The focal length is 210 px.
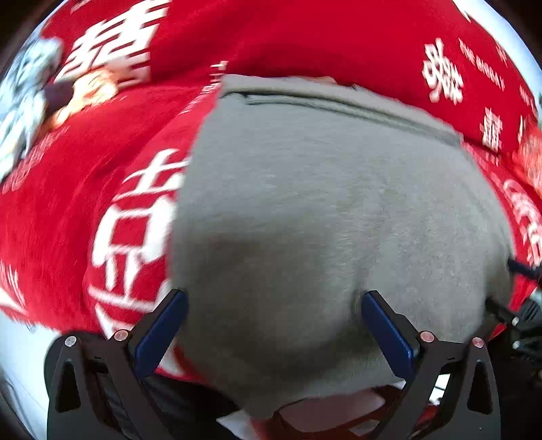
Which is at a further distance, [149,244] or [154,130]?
[154,130]

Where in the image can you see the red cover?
(68, 203)

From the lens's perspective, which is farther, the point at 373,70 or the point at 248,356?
the point at 373,70

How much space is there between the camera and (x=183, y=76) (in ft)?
1.196

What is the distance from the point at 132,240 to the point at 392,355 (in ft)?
0.524

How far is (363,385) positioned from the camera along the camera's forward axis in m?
0.089

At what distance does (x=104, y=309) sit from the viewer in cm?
11.0

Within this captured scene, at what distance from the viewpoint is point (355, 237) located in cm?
11.9

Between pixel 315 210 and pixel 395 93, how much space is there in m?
0.498

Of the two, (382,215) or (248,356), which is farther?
(382,215)

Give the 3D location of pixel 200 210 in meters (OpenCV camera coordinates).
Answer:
(-0.043, -0.012, 0.121)

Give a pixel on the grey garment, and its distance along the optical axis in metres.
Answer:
[322, 203], 0.128 metres

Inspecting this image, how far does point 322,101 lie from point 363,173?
13.0 cm

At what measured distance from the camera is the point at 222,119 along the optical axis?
0.571 ft

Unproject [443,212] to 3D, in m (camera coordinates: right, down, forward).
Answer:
(0.149, -0.016, 0.137)

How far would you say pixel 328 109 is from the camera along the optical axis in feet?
0.701

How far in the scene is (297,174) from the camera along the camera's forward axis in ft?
0.458

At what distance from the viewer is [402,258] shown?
0.376 feet

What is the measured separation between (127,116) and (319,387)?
0.405 metres
